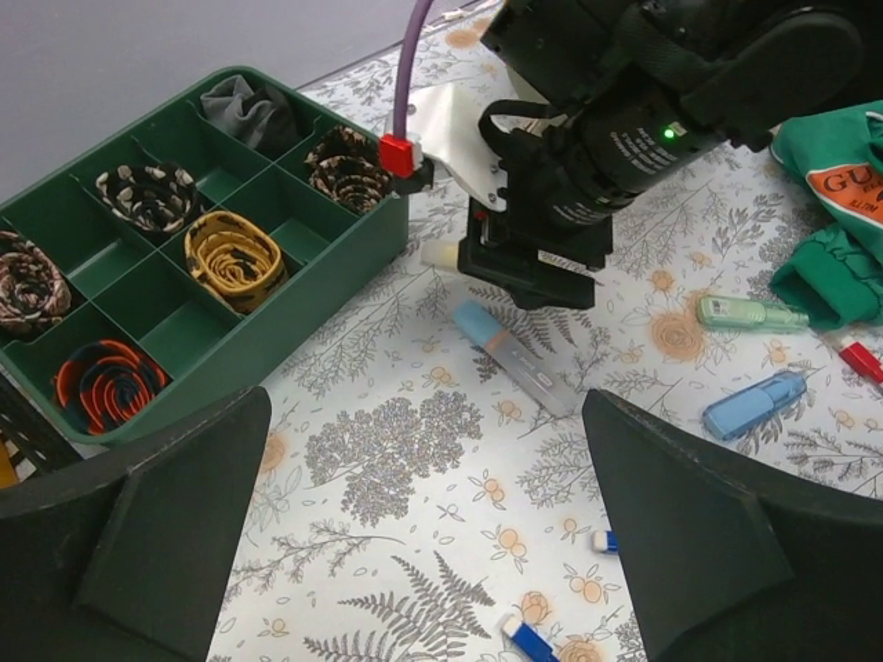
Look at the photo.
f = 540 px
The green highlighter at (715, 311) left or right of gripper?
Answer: right
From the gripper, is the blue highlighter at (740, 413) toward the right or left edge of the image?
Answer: right
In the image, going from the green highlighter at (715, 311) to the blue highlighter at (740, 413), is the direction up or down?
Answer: down
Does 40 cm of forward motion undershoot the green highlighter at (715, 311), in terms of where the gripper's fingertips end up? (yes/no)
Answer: no
